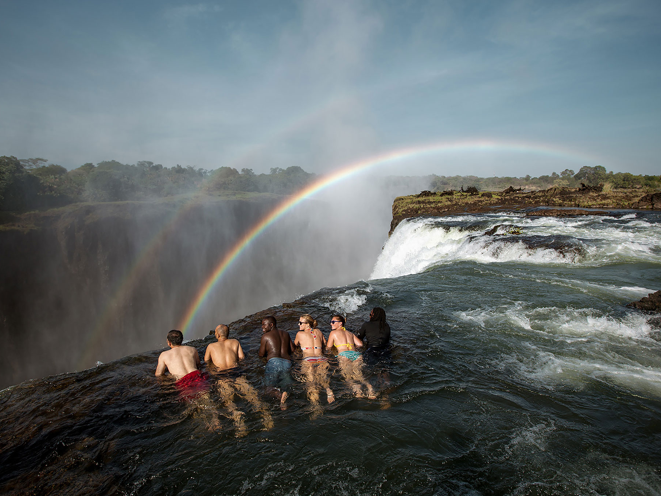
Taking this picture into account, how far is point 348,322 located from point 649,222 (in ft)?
51.4

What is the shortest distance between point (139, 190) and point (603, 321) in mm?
44312

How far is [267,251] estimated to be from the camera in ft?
140

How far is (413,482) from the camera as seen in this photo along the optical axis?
297 centimetres

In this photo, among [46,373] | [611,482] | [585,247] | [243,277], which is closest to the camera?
[611,482]

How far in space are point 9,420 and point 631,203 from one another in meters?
28.2

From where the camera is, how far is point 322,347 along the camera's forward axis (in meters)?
5.93

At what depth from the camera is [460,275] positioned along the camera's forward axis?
1084 cm

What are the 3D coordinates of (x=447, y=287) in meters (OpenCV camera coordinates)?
(3.68, 1.24, 9.78)

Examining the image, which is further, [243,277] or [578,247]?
[243,277]

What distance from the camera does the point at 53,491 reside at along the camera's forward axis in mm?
2898

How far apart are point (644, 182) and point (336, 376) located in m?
41.0

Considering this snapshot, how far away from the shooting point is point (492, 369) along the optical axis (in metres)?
5.04

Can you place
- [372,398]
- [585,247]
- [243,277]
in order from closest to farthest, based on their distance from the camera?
[372,398], [585,247], [243,277]

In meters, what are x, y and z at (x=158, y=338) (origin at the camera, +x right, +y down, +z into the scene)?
(-15.57, 8.16, 28.10)

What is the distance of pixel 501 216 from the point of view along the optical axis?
19.3 m

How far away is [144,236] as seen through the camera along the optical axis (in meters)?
30.0

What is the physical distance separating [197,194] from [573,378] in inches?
1845

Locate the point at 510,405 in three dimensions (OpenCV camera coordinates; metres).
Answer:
(2.34, 2.05, 4.05)

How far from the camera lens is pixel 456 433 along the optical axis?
363 centimetres

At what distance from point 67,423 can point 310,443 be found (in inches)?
124

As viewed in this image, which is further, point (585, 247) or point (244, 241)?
point (244, 241)
